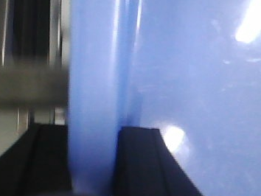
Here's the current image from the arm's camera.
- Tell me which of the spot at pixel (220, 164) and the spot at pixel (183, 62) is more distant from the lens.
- the spot at pixel (220, 164)
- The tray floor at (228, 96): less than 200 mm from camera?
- yes
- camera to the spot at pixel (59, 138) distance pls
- around 99 mm
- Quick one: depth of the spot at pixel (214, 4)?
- around 130 mm
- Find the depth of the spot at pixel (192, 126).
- around 153 mm
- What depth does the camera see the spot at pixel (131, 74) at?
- around 160 mm
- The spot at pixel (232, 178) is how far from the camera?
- around 170 mm
